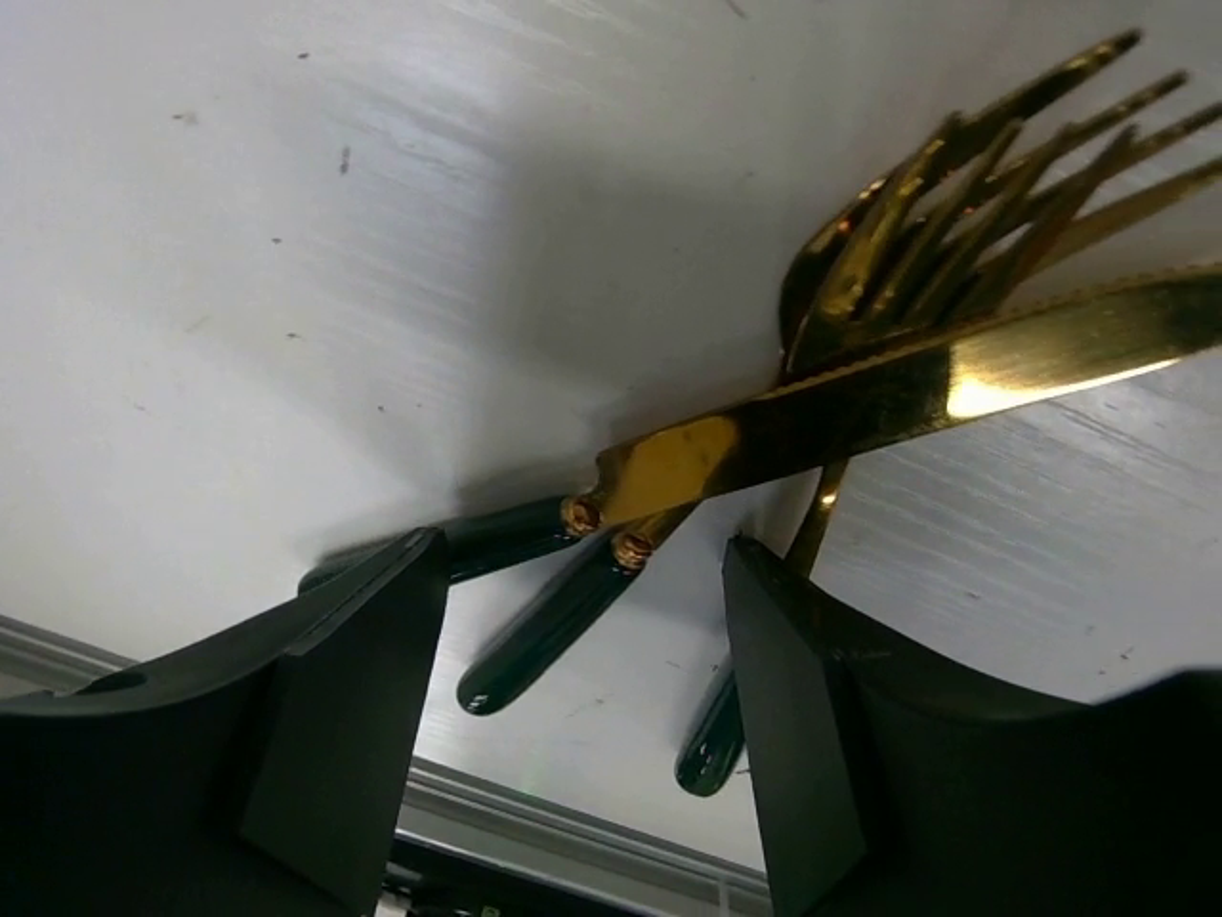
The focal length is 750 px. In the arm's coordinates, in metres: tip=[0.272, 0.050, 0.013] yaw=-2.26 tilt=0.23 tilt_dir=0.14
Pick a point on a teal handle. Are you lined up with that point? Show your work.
Teal handle: at (575, 600)
Where the gripper would land: (580, 549)
Error right in the picture ≈ -0.003 m
Error up in the picture ≈ -0.022 m
Picture right, in the arm's axes = (cos(yaw), sin(yaw)) = (cos(-2.26), sin(-2.26)) = (-0.636, -0.772)
Picture up, in the arm's axes = (-sin(yaw), cos(yaw)) = (0.772, -0.636)
Move = error right * picture right + error up * picture up = -0.003 * (-0.636, -0.772) + (-0.022) * (0.772, -0.636) = (-0.015, 0.016) m
Goal = tip + move = (0.272, 0.050) + (-0.015, 0.016) = (0.257, 0.066) m
Length of the move = sqrt((-0.015)^2 + 0.016^2) = 0.022 m
Lined up (within 0.02 m)? 0.022 >= 0.02, so no
